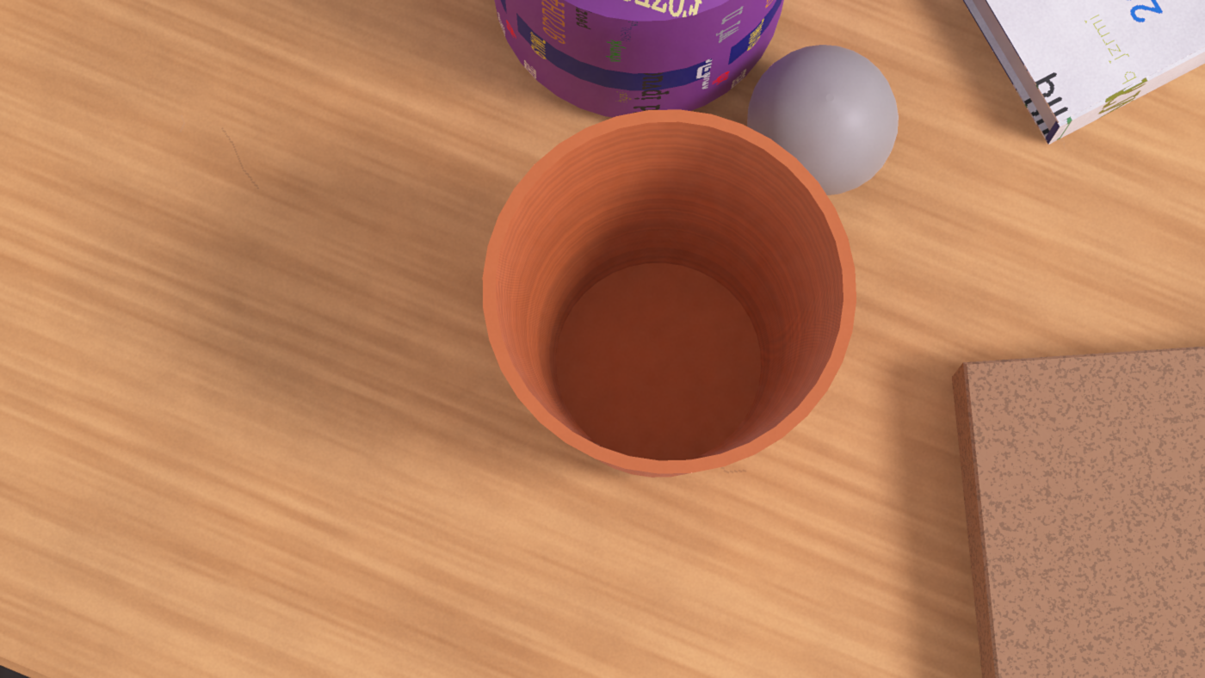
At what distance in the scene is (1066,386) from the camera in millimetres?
621

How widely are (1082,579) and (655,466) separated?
131 millimetres

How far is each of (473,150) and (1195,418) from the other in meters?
0.20

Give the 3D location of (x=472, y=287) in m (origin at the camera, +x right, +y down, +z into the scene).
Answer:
(-0.035, -0.014, 0.648)

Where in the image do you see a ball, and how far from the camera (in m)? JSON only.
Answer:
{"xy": [827, 114], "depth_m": 0.618}

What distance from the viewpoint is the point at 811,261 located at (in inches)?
22.82

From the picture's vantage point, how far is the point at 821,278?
574mm

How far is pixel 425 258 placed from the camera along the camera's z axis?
0.65 metres

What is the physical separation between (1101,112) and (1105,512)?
112 millimetres

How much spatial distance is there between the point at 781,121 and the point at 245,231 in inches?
5.82

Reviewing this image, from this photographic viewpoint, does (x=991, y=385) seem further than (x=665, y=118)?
Yes

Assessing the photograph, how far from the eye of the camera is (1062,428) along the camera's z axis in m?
0.62

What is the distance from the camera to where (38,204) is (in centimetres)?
65.2

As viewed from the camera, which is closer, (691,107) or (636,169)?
(636,169)

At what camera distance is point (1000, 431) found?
0.62 m

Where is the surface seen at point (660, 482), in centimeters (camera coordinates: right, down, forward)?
(1.5, 3.8, 63.7)

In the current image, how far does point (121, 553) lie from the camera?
2.075ft
